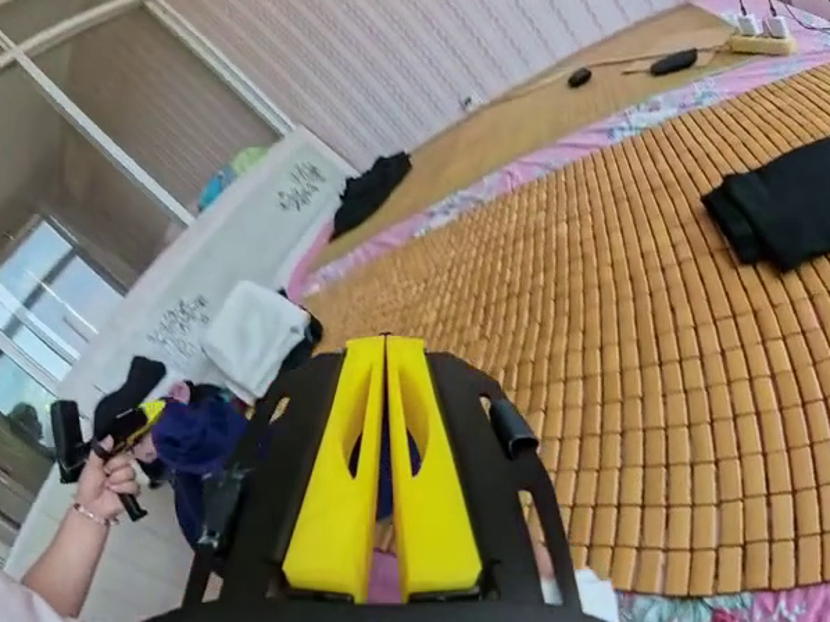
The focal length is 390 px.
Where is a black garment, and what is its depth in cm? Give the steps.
Pixel: (362, 197)
Opposite edges: (335, 218), (408, 158)
Apparent span = √((408 − 335)² + (218 − 158)²) = 94 px
True span ≈ 43.7 cm
Distance from the camera = focal length × true span / apparent span = 390 × 43.7 / 94 = 181.3 cm
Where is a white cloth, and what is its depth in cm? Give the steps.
Pixel: (256, 326)
Opposite edges: (224, 376), (281, 294)
Apparent span = √((281 − 224)² + (376 − 294)²) = 100 px
True span ≈ 26.9 cm
Distance from the camera = focal length × true span / apparent span = 390 × 26.9 / 100 = 104.9 cm
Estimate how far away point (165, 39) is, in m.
1.530
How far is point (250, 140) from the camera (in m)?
1.957
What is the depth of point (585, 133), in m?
0.799
